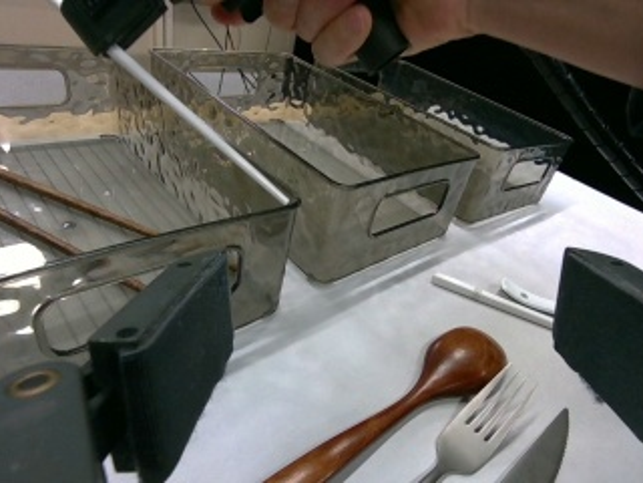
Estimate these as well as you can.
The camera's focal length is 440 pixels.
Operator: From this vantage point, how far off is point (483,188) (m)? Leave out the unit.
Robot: 0.37
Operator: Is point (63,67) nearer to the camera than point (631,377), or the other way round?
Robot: point (631,377)
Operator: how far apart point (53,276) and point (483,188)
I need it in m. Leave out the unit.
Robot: 0.32
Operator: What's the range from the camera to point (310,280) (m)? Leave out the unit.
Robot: 0.29
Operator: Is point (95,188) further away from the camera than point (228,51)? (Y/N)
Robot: N
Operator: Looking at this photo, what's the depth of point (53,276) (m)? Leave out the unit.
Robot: 0.16
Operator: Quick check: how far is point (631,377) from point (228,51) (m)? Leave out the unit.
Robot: 0.46
